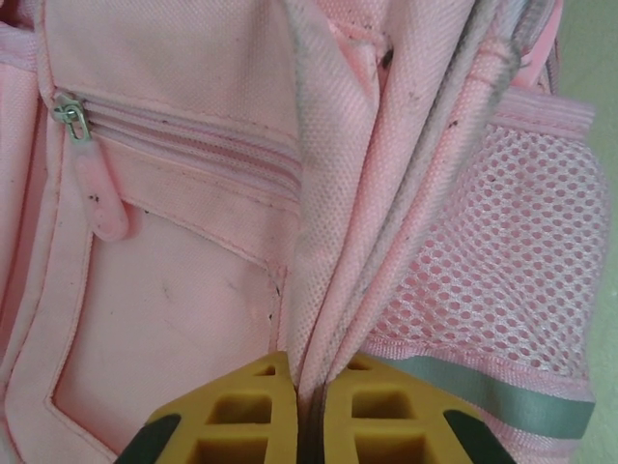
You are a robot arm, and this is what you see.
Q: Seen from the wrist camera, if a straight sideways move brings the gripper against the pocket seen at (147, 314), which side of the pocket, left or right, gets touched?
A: Right.
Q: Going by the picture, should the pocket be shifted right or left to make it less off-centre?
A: Right.
